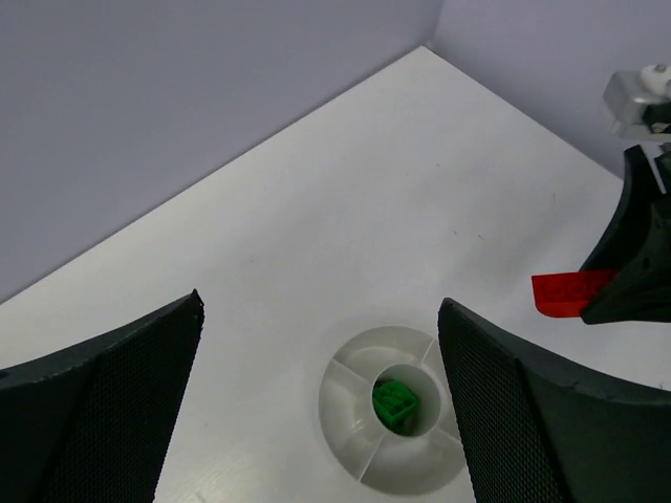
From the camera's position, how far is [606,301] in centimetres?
29.5

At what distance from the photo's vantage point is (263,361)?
1.527ft

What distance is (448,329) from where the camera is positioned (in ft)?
0.441

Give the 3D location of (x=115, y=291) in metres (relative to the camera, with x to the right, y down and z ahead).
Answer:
(-0.260, 0.045, 0.486)

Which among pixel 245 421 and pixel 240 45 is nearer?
pixel 245 421

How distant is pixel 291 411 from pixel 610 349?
402mm

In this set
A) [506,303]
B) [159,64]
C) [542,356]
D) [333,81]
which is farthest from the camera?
[333,81]

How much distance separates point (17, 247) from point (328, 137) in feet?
1.389

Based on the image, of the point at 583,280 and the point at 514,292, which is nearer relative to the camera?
the point at 583,280

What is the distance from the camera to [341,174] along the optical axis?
602 mm

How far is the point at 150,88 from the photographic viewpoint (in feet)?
1.382

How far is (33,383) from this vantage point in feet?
0.233

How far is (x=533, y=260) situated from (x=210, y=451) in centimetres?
46.8

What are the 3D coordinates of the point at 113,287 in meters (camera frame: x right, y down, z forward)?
(-0.264, 0.040, 0.489)

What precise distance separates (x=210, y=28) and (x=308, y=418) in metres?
0.425

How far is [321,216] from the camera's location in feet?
1.851

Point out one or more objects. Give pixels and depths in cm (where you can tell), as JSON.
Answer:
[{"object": "green brick", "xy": [396, 402], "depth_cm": 38.5}, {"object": "dish", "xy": [358, 419]}]

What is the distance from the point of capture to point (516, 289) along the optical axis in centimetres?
53.9
